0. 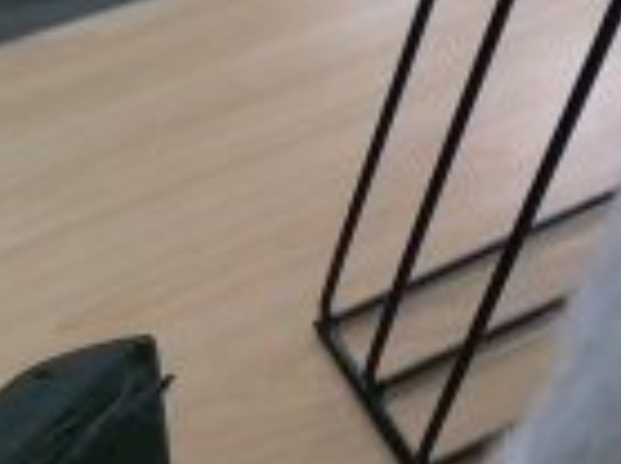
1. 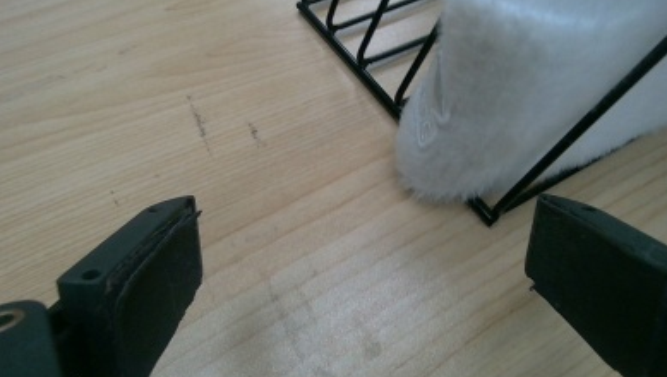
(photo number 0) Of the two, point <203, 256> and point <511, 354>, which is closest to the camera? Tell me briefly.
That's point <511, 354>.

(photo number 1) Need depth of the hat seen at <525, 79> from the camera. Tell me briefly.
The camera is 0.090 metres from the hat seen at <525, 79>.

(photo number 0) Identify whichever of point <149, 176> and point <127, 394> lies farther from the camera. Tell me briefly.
It's point <149, 176>.

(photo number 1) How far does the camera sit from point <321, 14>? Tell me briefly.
It's roughly 0.210 metres from the lens.

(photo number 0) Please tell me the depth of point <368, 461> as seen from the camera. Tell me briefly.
About 0.251 metres.

